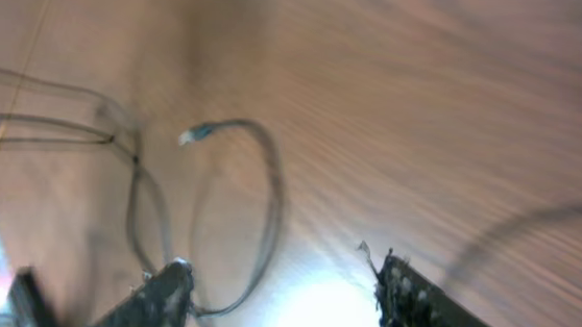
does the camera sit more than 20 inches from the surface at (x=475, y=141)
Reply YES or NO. NO
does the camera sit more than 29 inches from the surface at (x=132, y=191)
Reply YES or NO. NO
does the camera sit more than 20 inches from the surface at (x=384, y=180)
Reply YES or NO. NO
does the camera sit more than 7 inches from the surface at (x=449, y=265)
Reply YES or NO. YES
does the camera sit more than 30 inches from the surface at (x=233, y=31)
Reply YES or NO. NO
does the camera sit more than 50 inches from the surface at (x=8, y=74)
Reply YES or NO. NO
